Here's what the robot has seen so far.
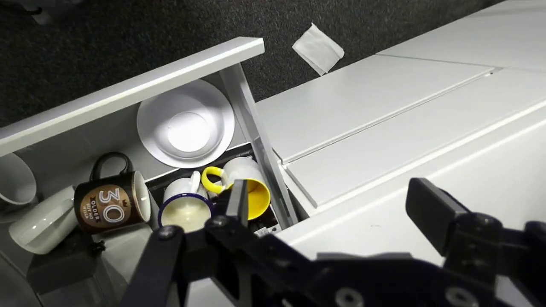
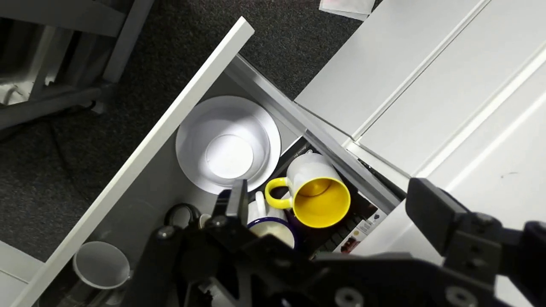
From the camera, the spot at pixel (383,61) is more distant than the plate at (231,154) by 9.2 inches.
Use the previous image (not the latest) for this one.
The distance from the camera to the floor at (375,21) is 50.8 inches.
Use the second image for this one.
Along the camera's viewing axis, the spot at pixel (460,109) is 15.2 inches out.
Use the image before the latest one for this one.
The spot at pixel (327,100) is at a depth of 36.3 inches.
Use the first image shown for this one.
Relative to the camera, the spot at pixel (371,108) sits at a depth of 29.9 inches.
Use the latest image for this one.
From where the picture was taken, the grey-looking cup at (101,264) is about 18.6 inches away.
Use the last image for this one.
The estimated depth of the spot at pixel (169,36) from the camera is 41.3 inches.
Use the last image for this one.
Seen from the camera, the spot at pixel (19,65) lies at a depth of 28.7 inches.
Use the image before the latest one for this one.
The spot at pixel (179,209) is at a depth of 19.7 inches.
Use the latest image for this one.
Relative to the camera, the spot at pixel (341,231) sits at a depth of 20.9 inches.
